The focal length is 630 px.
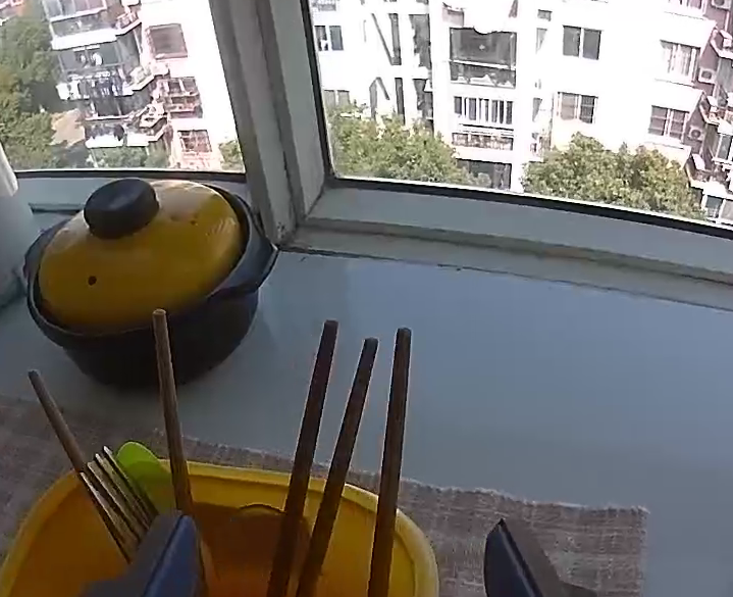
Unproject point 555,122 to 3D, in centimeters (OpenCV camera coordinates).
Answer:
(14.5, -13.6, 45.4)

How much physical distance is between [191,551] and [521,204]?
449mm

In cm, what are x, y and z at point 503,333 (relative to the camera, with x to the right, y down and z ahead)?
(9.7, 2.4, 43.7)

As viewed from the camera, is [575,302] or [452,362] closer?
[452,362]

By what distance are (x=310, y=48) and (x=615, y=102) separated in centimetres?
23.4

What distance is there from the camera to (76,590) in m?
0.20

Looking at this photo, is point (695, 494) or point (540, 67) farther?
point (540, 67)

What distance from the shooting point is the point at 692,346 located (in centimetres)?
41.6

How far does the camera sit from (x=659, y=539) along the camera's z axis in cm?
30.9

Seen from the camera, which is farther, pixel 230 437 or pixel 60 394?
pixel 60 394

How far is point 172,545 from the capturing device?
0.328ft

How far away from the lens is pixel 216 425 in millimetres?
392

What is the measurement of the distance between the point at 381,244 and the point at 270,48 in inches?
7.17

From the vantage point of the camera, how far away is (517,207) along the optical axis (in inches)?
19.89

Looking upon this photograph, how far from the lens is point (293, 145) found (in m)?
0.49

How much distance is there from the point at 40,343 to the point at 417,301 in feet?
1.01

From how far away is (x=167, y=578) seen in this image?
9.4 cm

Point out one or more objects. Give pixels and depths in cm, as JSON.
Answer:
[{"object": "yellow tub", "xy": [411, 568], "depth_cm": 17.8}, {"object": "metal fork", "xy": [120, 492], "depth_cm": 19.2}]
